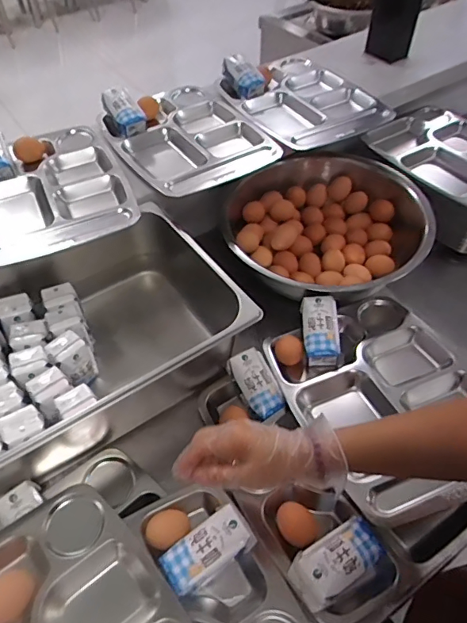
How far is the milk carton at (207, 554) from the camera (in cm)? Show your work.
Endpoints: (169, 582), (245, 521)
Real span ≈ 11.3 cm
Span in pixels = sqrt((245 - 169)^2 + (582 - 521)^2) = 97 px
Focal length ≈ 480 px
Depth = focal length * real span / span in pixels = 480 * 11.3 / 97 = 55.9 cm
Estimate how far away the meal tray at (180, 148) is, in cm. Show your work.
Endpoints: (102, 96), (282, 154)
Real span ≈ 36.6 cm
Span in pixels = sqrt((282 - 102)^2 + (154 - 96)^2) = 189 px
Depth = focal length * real span / span in pixels = 480 * 36.6 / 189 = 93.0 cm
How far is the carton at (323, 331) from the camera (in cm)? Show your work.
Endpoints: (317, 296), (323, 367)
Real span ≈ 11.0 cm
Span in pixels = sqrt((323 - 317)^2 + (367 - 296)^2) = 71 px
Depth = focal length * real span / span in pixels = 480 * 11.0 / 71 = 74.4 cm
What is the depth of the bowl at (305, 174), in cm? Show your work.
Endpoints: (222, 228), (436, 228)
Real span ≈ 40.0 cm
Span in pixels = 436 - 222 = 214 px
Depth = focal length * real span / span in pixels = 480 * 40.0 / 214 = 89.7 cm
